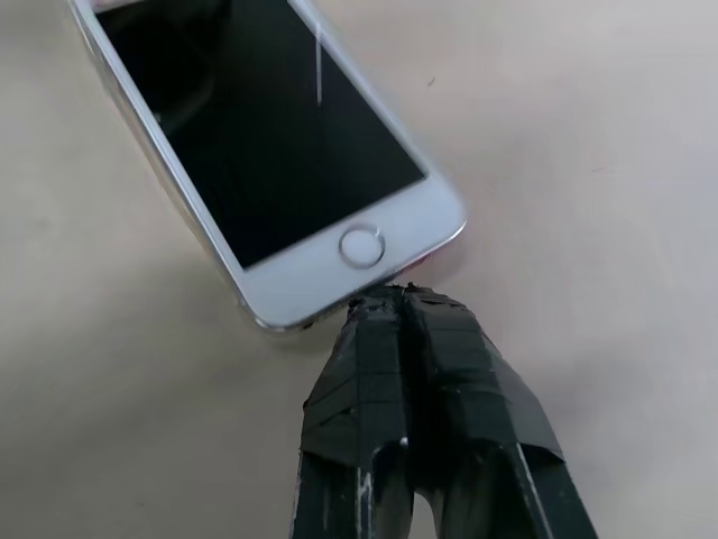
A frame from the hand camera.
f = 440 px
what is distance between the smartphone located at (336, 243) and the point at (347, 407)
(Unit: inches)

roughly 1.9 inches

what is distance between the point at (27, 243) and the point at (152, 115)
(Unit: inches)

roughly 1.7 inches

what is distance between the point at (327, 285) and the point at (155, 170)
(Unit: inches)

roughly 2.1 inches

what is distance between the point at (404, 506) and the point at (316, 279)
(Unit: inches)

roughly 2.0 inches

What is the distance between the camera and the smartphone located at (336, 243)? (Unit: inches)

roughly 4.0 inches

For this image, determine the depth of the point at (155, 170). (Unit: inches)

roughly 4.4 inches

What's the range from the camera to the point at (404, 506)? (Unit: inches)

roughly 2.4 inches

